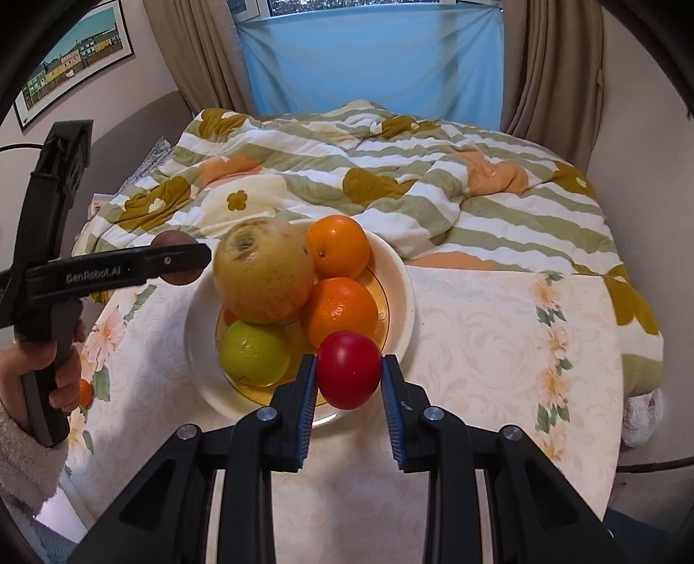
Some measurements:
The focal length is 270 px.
1. What depth does the camera see the green apple at (255, 352) at? Report lengths in centimetres. Roughly is fine. Answer in a sentence.
The green apple at (255, 352) appears at a camera distance of 17 centimetres.
2. Which is at a greater distance from the camera, the red tomato at (349, 370) or the striped floral blanket at (391, 174)? Answer in a sentence.
Checking the red tomato at (349, 370) against the striped floral blanket at (391, 174), the farther from the camera turns out to be the striped floral blanket.
3. Which is closer to the camera if you compare the cream patterned cloth at (499, 339) and the kiwi at (174, 240)? Answer in a sentence.
Weighing the cream patterned cloth at (499, 339) against the kiwi at (174, 240) for camera distance, the nearer is the kiwi.
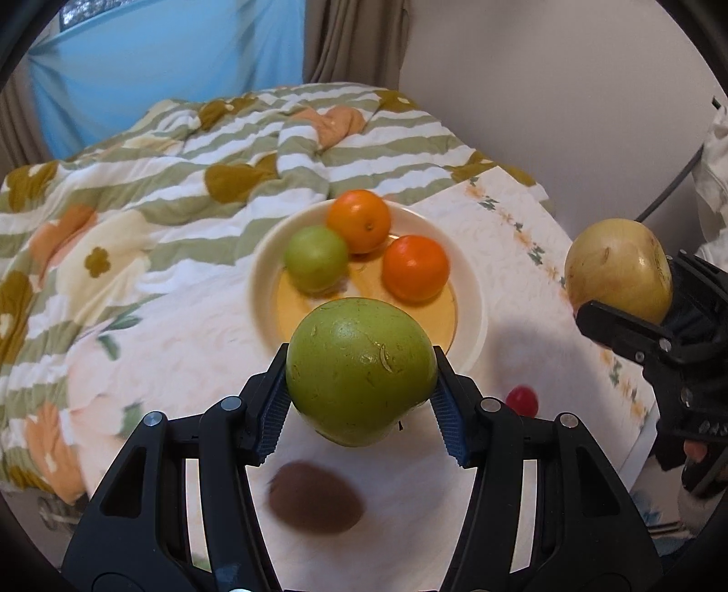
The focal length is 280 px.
4. What depth does the camera see point (309, 90) at? Report lengths in centimetres. Roughly is fine. Answer in a sentence.
Point (309, 90) appears at a camera distance of 92 centimetres.
5. Which is at a greater distance from the camera, the brown kiwi at (316, 497) or the cream plate at (264, 273)? Answer in a sentence.
Checking the brown kiwi at (316, 497) against the cream plate at (264, 273), the farther from the camera turns out to be the cream plate.
6. Which is closer to the camera if you compare the green apple at (316, 260) and point (272, 191)? Answer in a sentence.
Weighing the green apple at (316, 260) against point (272, 191) for camera distance, the nearer is the green apple at (316, 260).
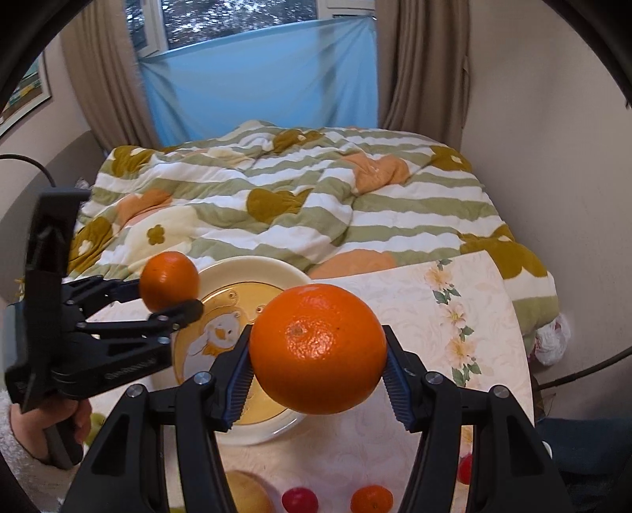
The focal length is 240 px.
7. What depth does the camera see point (138, 117) at? Report lengths in centimetres. Roughly is fine. Answer in a sentence.
Point (138, 117) appears at a camera distance of 88 centimetres.
8. Which is at a greater distance from the camera, point (111, 309) or point (307, 431)? Answer in a sentence.
Checking point (111, 309) against point (307, 431), the farther from the camera turns out to be point (111, 309).
9. Which is closer to the camera if you compare point (147, 268) and point (390, 106)? Answer in a sentence.
Weighing point (147, 268) against point (390, 106) for camera distance, the nearer is point (147, 268).
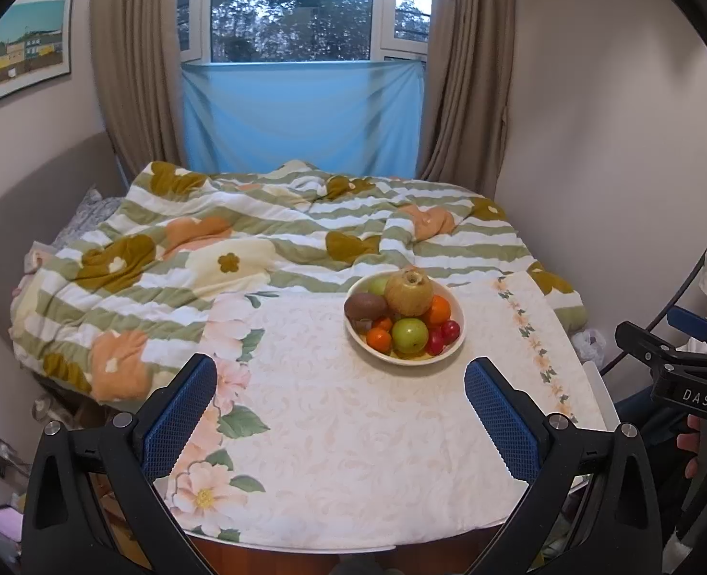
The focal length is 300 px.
10. What depth does the camera see point (413, 148) at? Report lengths in centimetres. Roughly is fine. Answer in a sentence.
Point (413, 148) appears at a camera distance of 155 centimetres.
11. Which is at a greater distance from the camera, point (236, 192) or the cloth-covered table at (344, 459)? Answer in a sentence.
Checking point (236, 192) against the cloth-covered table at (344, 459), the farther from the camera turns out to be point (236, 192).
12. Which is closer to the camera if you compare point (225, 97) and point (440, 43)? Answer in a sentence.
Weighing point (225, 97) against point (440, 43) for camera distance, the nearer is point (440, 43).
